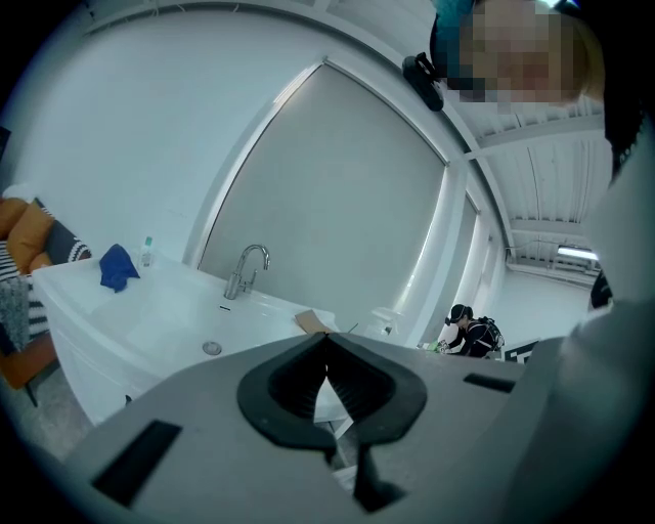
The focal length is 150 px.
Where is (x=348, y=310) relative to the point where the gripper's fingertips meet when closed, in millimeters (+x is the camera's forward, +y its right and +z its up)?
(985, 167, -329)

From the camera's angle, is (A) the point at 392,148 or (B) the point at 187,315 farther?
(A) the point at 392,148

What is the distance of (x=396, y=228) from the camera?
1.153m

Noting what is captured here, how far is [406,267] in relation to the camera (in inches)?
49.77

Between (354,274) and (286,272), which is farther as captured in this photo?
(354,274)

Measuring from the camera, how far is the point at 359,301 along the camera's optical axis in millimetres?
1121

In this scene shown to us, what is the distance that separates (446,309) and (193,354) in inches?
95.02

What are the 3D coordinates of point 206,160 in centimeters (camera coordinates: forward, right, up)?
(51.3, -52.5, 43.9)

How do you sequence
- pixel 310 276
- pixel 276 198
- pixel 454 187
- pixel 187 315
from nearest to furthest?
pixel 187 315
pixel 276 198
pixel 310 276
pixel 454 187

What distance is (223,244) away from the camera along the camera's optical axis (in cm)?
74.2

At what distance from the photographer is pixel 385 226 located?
1108mm

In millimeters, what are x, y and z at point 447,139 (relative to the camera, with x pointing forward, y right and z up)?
(1079, 1255, 1218)

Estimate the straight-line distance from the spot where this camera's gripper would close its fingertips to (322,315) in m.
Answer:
0.692

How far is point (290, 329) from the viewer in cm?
59.9

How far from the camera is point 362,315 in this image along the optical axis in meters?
1.155

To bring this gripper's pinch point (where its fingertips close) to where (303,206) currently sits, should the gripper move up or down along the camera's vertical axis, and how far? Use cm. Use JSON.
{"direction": "up", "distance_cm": 36.1}

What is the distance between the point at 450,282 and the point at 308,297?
1.787 m

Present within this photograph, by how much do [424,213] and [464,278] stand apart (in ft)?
4.258

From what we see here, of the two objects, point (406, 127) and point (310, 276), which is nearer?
point (310, 276)

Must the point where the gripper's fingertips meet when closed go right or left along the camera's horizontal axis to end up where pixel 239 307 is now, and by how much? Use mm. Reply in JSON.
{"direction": "left", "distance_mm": 349}

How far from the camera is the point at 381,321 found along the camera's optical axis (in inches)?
15.67

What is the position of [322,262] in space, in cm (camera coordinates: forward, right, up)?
(96.4, -1.1, -2.3)

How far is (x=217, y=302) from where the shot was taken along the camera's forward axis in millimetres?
517

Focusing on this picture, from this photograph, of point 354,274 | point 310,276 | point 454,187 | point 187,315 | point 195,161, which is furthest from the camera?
point 454,187

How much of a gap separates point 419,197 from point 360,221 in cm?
70.3

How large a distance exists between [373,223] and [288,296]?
2.495 ft

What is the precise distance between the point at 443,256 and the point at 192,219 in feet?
5.814
